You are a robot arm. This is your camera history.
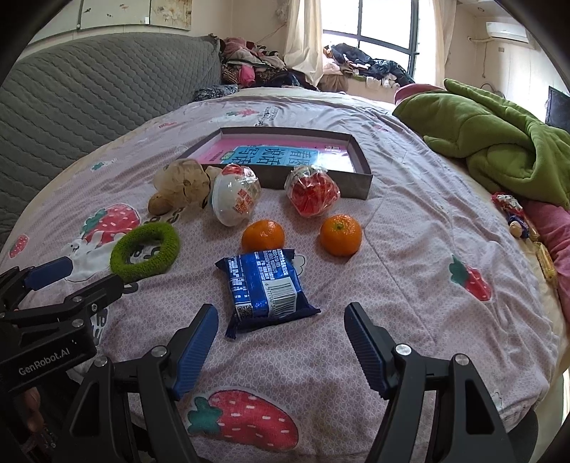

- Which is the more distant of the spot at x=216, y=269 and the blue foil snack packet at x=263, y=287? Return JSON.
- {"result": "spot at x=216, y=269"}
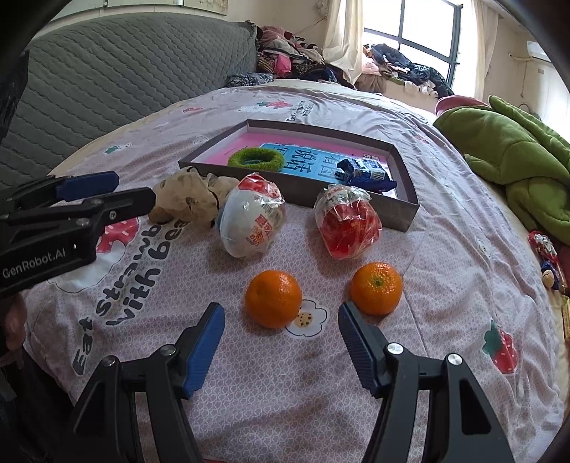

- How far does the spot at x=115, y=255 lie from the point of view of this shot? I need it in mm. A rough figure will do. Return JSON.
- {"result_mm": 177}
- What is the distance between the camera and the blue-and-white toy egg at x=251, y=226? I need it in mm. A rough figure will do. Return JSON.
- {"result_mm": 152}
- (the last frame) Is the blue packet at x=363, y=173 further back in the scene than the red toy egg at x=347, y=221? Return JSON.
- {"result": true}
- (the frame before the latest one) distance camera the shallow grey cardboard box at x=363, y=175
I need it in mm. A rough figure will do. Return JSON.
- {"result_mm": 257}
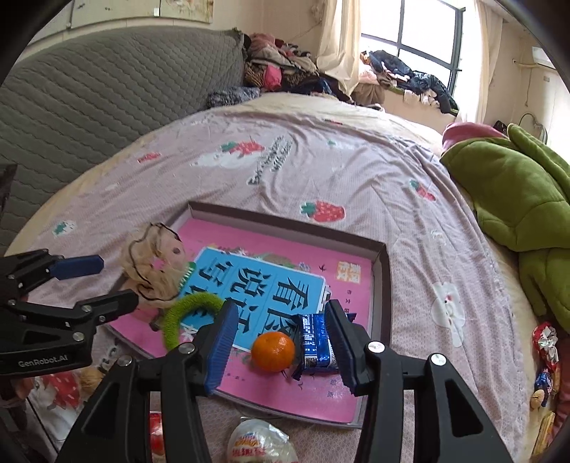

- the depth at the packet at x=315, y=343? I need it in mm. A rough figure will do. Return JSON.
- {"result_mm": 176}
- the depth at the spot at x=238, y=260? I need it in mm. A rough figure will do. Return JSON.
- {"result_mm": 273}
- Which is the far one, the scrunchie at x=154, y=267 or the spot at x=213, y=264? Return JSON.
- {"result": "spot at x=213, y=264"}
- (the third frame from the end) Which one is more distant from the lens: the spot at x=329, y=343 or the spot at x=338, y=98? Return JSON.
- {"result": "spot at x=338, y=98"}
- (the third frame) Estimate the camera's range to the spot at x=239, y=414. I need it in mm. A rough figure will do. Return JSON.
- {"result_mm": 150}
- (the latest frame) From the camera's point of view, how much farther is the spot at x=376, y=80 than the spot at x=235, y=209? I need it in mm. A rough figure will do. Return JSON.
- {"result_mm": 1395}
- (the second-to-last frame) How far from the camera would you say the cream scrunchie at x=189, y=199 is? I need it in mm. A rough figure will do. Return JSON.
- {"result_mm": 167}
